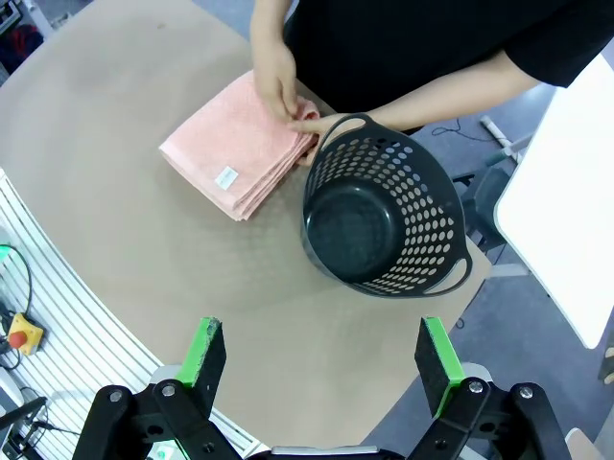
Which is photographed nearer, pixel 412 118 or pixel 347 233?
pixel 412 118

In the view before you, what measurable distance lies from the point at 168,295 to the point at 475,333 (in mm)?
1625

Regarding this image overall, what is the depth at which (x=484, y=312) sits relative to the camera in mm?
1689

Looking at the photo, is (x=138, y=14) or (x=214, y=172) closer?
(x=214, y=172)

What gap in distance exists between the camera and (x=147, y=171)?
2.030 ft

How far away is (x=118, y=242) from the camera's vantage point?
59.2cm

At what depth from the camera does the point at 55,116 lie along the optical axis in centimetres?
59.4

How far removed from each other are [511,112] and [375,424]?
2157 mm

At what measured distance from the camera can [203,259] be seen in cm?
61.7

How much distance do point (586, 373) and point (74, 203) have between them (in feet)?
9.766

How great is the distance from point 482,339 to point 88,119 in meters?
1.945

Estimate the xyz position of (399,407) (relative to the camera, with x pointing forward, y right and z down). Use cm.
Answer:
(156.5, 46.2, 86.5)

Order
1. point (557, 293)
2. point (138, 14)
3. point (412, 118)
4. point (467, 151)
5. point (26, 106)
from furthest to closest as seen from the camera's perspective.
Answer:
point (467, 151), point (557, 293), point (138, 14), point (26, 106), point (412, 118)

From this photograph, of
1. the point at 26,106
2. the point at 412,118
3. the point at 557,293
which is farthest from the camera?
the point at 557,293

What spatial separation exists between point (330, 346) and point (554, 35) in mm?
647

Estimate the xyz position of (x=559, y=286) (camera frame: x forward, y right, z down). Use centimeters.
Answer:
(76.2, 68.5, 13.5)

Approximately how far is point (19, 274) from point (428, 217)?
956mm

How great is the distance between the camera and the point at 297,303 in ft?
2.085

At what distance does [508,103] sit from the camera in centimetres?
193.9

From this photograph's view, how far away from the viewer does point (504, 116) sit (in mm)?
1913

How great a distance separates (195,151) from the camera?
1.892 feet

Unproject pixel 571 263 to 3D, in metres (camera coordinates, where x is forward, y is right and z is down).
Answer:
(0.777, 0.742, 0.075)
